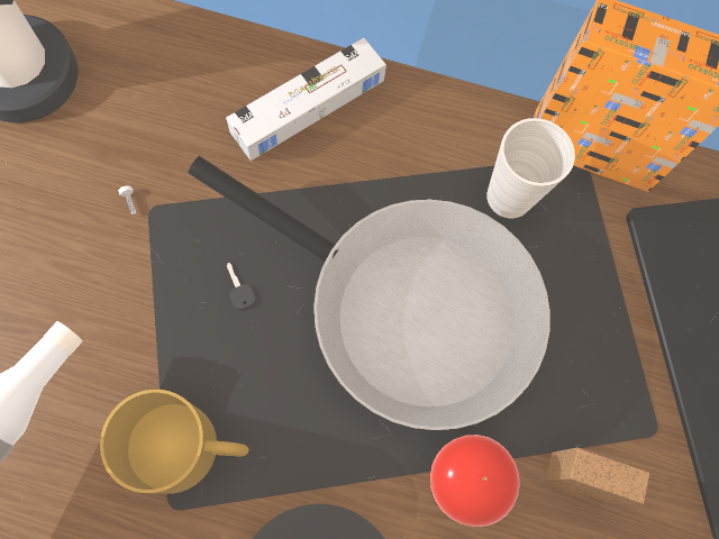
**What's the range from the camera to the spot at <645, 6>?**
78.1 inches

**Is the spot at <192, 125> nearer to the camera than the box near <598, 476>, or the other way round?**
the box near <598, 476>

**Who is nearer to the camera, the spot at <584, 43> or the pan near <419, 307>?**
the spot at <584, 43>

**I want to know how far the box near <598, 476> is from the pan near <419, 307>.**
9.5 inches

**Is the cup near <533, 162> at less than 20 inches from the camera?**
nope

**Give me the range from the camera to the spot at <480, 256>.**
31.1 inches

